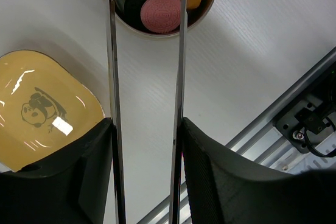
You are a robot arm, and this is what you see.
gripper has to go left to reach the yellow rounded-square dish seen at (25, 108)? (yes/no)
Answer: Yes
I want to know the distance between the gripper fingertips and the aluminium rail seen at (260, 127). Use cm. Round it.
Answer: 23 cm
Is the gripper going to be short of the yellow rounded-square dish seen at (25, 108) even after moving 20 cm in the direction it points? (yes/no)
Answer: No
